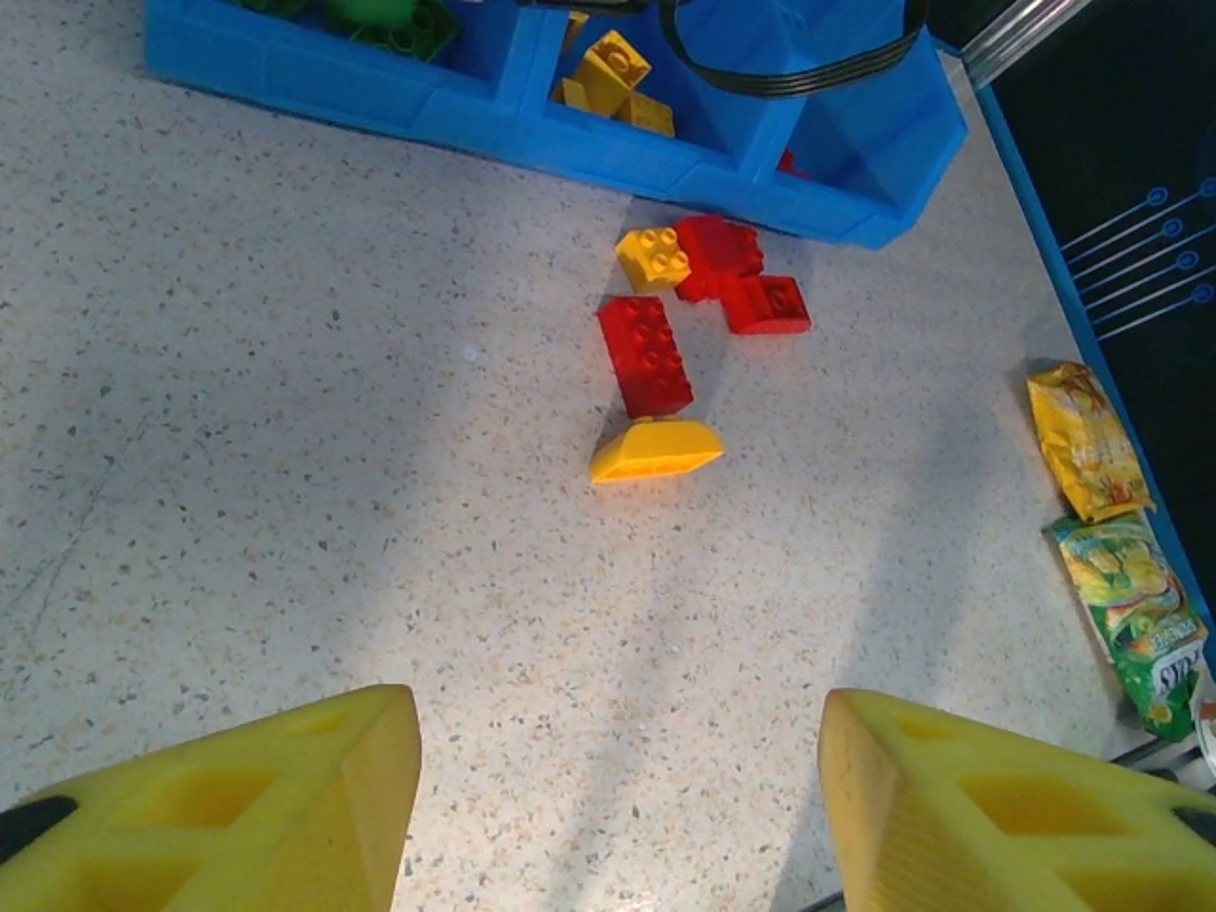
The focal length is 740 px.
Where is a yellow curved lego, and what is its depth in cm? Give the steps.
Pixel: (656, 447)
Edges: (596, 453), (719, 440)
Apparent span = √((719 - 596)² + (453 - 440)²) = 124 px
Real span ≈ 6.4 cm
Distance from the camera = focal length · real span / apparent span = 740 · 6.4 / 124 = 38.2 cm
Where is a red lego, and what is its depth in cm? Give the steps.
Pixel: (648, 365)
Edges: (614, 365), (674, 346)
Apparent span = √((674 - 614)² + (365 - 346)²) = 63 px
Real span ≈ 3.5 cm
Distance from the camera = focal length · real span / apparent span = 740 · 3.5 / 63 = 41.1 cm
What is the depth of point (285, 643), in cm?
27.4
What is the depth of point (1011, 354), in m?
0.647
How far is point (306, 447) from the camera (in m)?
0.303
